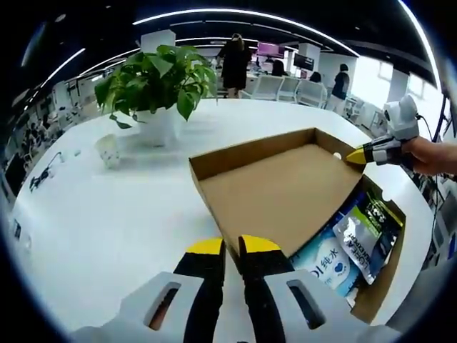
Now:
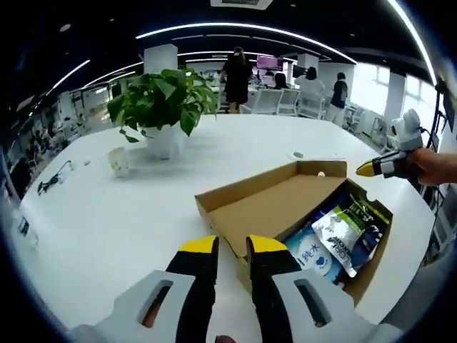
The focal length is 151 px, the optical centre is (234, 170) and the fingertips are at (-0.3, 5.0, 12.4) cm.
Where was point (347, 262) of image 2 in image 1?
[365, 268]
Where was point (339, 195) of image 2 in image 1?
[357, 193]
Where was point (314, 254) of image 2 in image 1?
[333, 260]
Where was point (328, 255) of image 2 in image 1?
[347, 261]
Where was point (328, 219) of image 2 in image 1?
[347, 221]
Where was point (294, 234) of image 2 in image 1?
[313, 238]
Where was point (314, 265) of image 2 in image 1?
[333, 272]
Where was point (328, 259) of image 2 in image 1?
[347, 265]
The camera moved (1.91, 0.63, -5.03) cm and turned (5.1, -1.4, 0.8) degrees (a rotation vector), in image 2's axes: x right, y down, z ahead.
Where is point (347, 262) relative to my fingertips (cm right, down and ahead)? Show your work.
Same point in image 1: (365, 268)
Lens distortion: too large to triangulate
Depth by eye ~ 14.5 cm
Right of the camera ~ 16.9 cm
Down from the camera ~ 13.7 cm
Offset = (right, down, depth) - fingertips = (16.9, 13.7, 14.5) - (-0.3, 5.0, 12.4) = (17.2, 8.7, 2.1) cm
If I closed now, would that point be between the fingertips? no
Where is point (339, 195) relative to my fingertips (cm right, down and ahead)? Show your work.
Same point in image 1: (357, 193)
Lens distortion: too large to triangulate
Depth by eye ~ 25.3 cm
Right of the camera ~ 21.7 cm
Down from the camera ~ 5.2 cm
Offset = (right, down, depth) - fingertips = (21.7, 5.2, 25.3) - (-0.3, 5.0, 12.4) = (22.0, 0.2, 12.9) cm
If I closed now, would that point be between the fingertips? no
